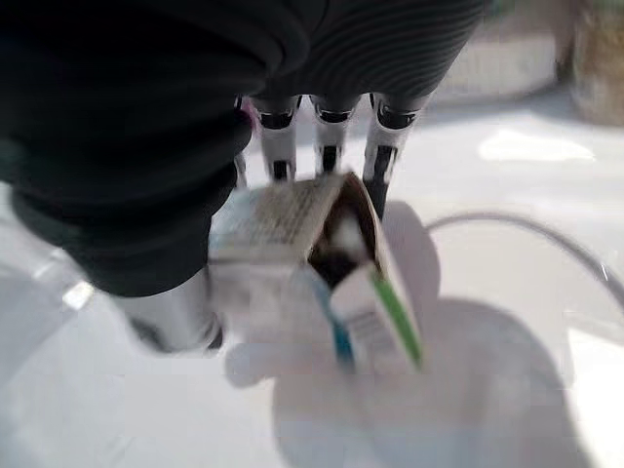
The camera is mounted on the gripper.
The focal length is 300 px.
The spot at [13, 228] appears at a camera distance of 260 millimetres.
